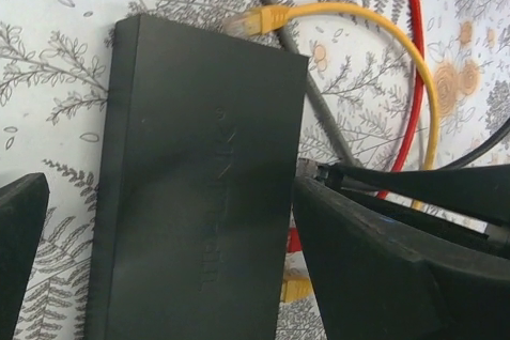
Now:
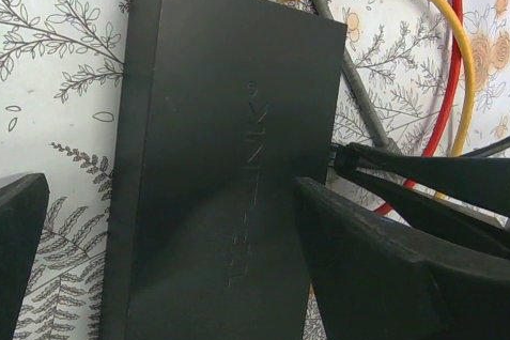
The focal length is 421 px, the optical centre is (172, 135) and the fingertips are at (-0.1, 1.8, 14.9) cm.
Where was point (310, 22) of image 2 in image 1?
[274, 56]
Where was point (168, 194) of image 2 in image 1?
[145, 205]
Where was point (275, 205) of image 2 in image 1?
[244, 217]
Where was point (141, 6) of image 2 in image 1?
[123, 42]
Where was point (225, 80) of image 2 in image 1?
[195, 105]
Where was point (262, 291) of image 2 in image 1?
[235, 296]
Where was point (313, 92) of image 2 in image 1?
[279, 116]
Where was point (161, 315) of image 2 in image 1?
[139, 315]
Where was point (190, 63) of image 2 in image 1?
[164, 91]
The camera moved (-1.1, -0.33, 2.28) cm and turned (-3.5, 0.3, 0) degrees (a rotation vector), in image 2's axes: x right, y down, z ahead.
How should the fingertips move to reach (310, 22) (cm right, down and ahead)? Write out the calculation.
Match in image 1: (274, 56)
Lens distortion: small
With the camera's turn undone = (274, 56) rotated by (3.5, -0.3, 0) degrees = (273, 29)
Disparity in x = 273 - 310 = -37 px
Pixels from centre = 273 - 172 = 101 px
Depth = (focal length · move right - pixels from centre · move ahead) / disparity = (421 · (-1.1) - 101 · 2.28) / (-37) = (-463.1 - 230.28) / (-37) = -693.38 / (-37) = 18.7 cm
Right of the camera = (x - centre x) · depth / focal length = (310 - 172) · 18.7 / 421 = 6.1 cm
Down from the camera = (y - centre y) · depth / focal length = (22 - 135) · 18.7 / 421 = -5.0 cm
Offset = (right, down, depth) - fingertips = (6.1, -5.0, 18.7) - (-0.1, 1.8, 14.9) = (6.2, -6.8, 3.8) cm
Would the fingertips close on that exact spot? no
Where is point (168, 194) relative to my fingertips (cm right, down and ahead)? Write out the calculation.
Match in image 1: (145, 205)
Lens distortion: small
With the camera's turn undone = (145, 205) rotated by (3.5, -0.3, 0) degrees = (143, 179)
Disparity in x = 143 - 168 = -25 px
Pixels from centre = 143 - 172 = -29 px
Depth = (focal length · move right - pixels from centre · move ahead) / disparity = (421 · (-1.1) - (-29) · 2.28) / (-25) = (-463.1 - (-66.12)) / (-25) = -396.98 / (-25) = 15.9 cm
Right of the camera = (x - centre x) · depth / focal length = (168 - 172) · 15.9 / 421 = -0.2 cm
Down from the camera = (y - centre y) · depth / focal length = (194 - 135) · 15.9 / 421 = 2.2 cm
Offset = (right, down, depth) - fingertips = (-0.2, 2.2, 15.9) - (-0.1, 1.8, 14.9) = (-0.1, 0.4, 1.0) cm
Would the fingertips close on that exact spot? maybe
